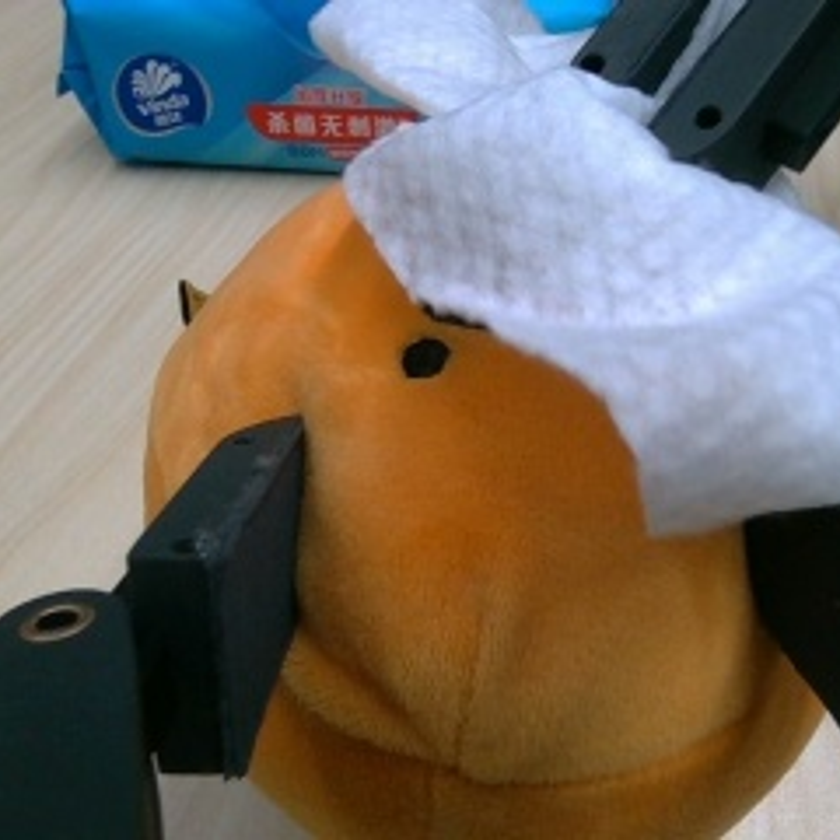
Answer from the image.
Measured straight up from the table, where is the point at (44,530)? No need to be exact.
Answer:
It's 0 mm up.
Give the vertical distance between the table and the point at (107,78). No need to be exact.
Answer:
Its height is 38 mm.
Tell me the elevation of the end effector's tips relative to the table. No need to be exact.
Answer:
I'd estimate 72 mm.
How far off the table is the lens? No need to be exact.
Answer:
The camera is at 164 mm.
